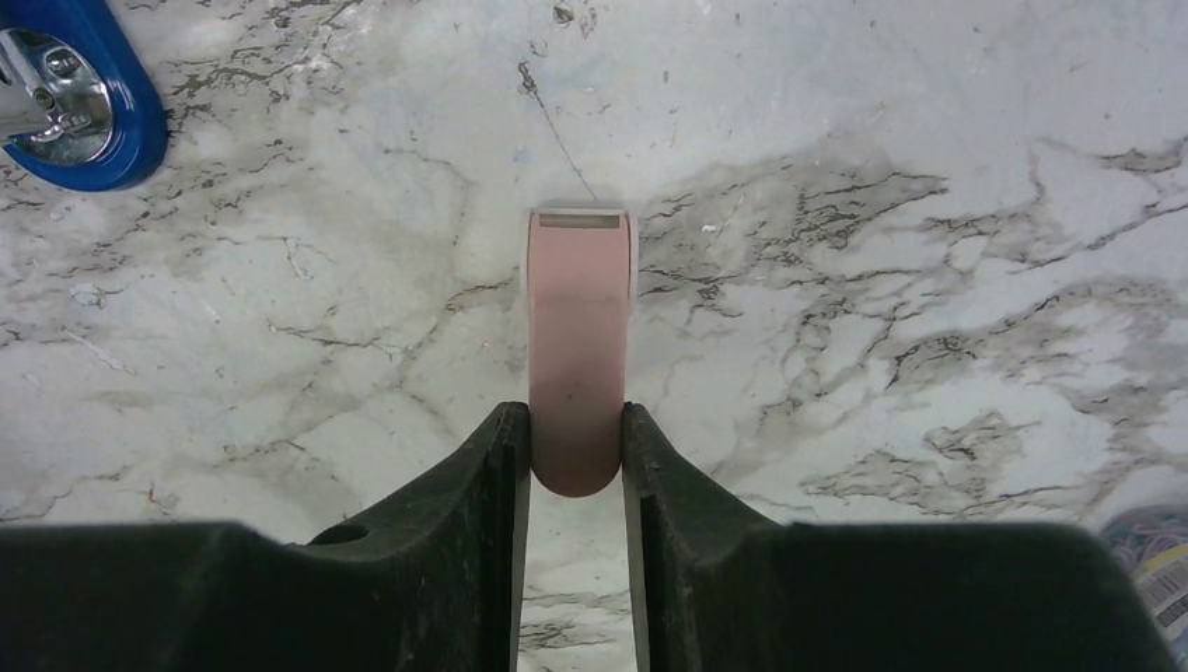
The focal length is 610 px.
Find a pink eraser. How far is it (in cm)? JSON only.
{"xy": [576, 336], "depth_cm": 13.5}
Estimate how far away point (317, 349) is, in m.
0.172
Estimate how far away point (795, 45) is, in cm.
14.3
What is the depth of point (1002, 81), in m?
0.148
